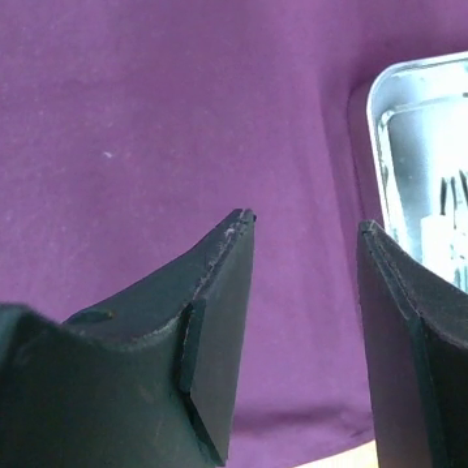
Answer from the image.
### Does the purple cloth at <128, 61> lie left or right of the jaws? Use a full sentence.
To reach the purple cloth, the hand has to go left.

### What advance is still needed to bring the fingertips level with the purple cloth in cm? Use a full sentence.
Counting only the direction the gripper points, the purple cloth is ahead of the jaw tips by 15.8cm.

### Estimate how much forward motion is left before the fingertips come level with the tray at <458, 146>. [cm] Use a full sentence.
Along the gripper's pointing direction, the tray at <458, 146> lies ahead of the fingertips by 19.0cm.

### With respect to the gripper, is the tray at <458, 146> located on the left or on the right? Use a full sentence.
For alignment with the tray at <458, 146>, the direction of travel is right.

